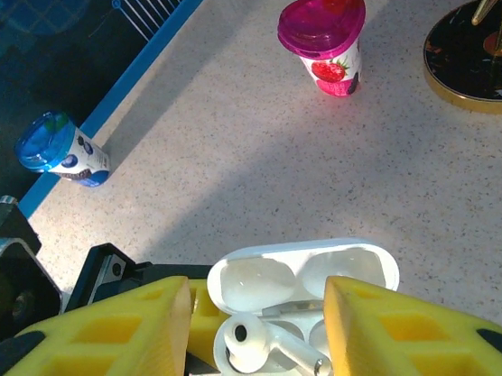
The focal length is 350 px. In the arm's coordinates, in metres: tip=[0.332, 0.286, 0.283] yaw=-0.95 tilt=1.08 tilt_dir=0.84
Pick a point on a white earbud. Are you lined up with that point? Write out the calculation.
White earbud: at (251, 337)
Where the gripper would land if lowered vertically: (286, 310)
Offset right in the picture ~ -0.011 m
Offset up in the picture ~ -0.007 m
Picture right, in the arm's axes = (cos(yaw), sin(yaw)) = (cos(-0.95), sin(-0.95)) = (0.582, -0.813)
Picture up, in the arm's axes = (-sin(yaw), cos(yaw)) = (0.813, 0.582)
Move = offset right * picture right + offset up * picture up = -0.011 * (0.582, -0.813) + (-0.007) * (0.813, 0.582) = (-0.012, 0.005) m
Goal = tip + move = (0.332, 0.286) + (-0.012, 0.005) = (0.320, 0.291) m
Length of the move = sqrt((-0.012)**2 + 0.005**2) = 0.013 m
Lined up (within 0.02 m)? 0.013 < 0.02, so yes
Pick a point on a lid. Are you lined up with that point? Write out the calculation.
Lid: at (319, 24)
Where the gripper would land if lowered vertically: (286, 310)
Offset right in the picture ~ 0.012 m
Offset up in the picture ~ 0.302 m
Picture right, in the arm's axes = (cos(yaw), sin(yaw)) = (cos(-0.95), sin(-0.95)) = (0.582, -0.813)
Picture up, in the arm's axes = (-sin(yaw), cos(yaw)) = (0.813, 0.582)
Move = offset right * picture right + offset up * picture up = 0.012 * (0.582, -0.813) + 0.302 * (0.813, 0.582) = (0.253, 0.166) m
Goal = tip + move = (0.332, 0.286) + (0.253, 0.166) = (0.585, 0.452) m
Length of the move = sqrt(0.253**2 + 0.166**2) = 0.303 m
Lined up (within 0.02 m)? 0.303 >= 0.02, so no
